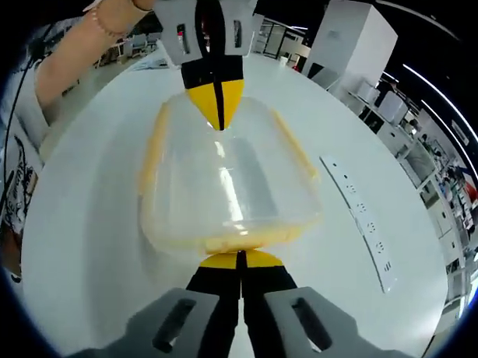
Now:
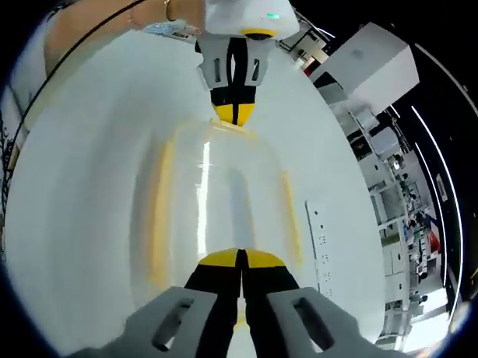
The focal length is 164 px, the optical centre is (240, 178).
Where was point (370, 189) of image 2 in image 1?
[395, 157]
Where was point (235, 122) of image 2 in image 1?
moved
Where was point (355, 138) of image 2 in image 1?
[365, 116]
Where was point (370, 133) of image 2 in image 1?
[376, 104]
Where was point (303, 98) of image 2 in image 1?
[295, 85]
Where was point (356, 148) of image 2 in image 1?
[371, 126]
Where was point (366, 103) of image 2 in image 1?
[361, 78]
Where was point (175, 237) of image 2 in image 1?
[186, 193]
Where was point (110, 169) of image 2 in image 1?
[125, 154]
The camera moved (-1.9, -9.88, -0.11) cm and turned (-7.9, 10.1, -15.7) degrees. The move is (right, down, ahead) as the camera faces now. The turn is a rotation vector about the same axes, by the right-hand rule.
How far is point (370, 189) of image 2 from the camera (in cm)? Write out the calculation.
Match in image 1: (395, 157)
Lens distortion: too large to triangulate
Depth by eye ≈ 162.6 cm
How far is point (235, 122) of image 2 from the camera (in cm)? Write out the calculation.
Match in image 1: it moved, so can't triangulate
Depth by eye ≈ 19.3 cm
